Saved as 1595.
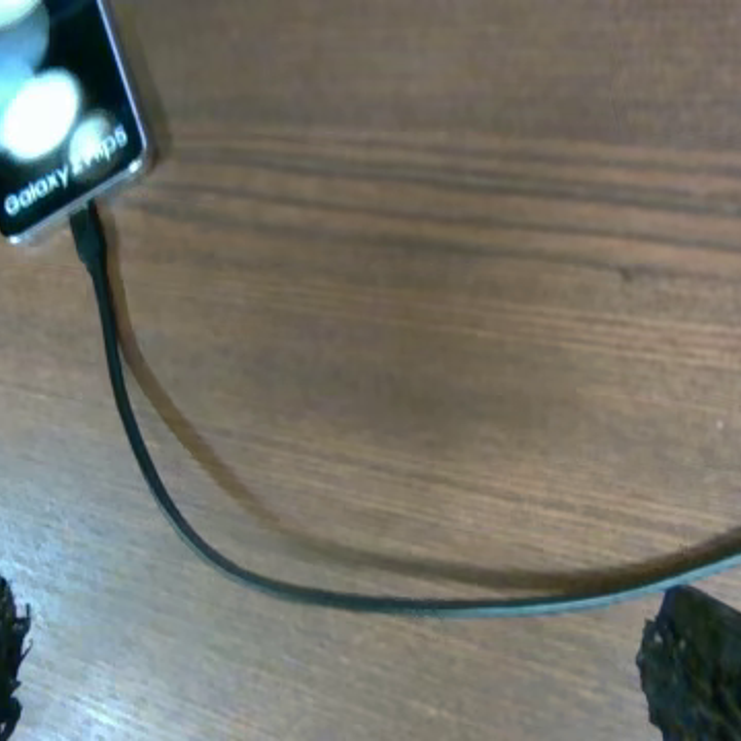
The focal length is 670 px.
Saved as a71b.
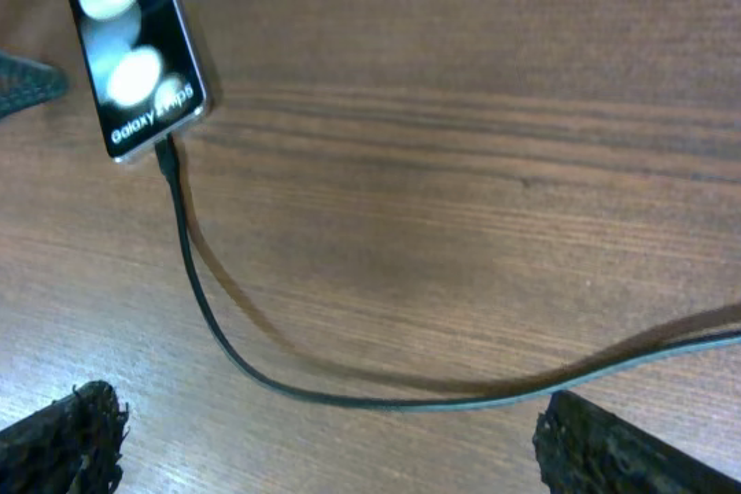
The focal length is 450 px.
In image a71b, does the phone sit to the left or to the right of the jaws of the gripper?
Left
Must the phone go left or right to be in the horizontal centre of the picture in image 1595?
Right
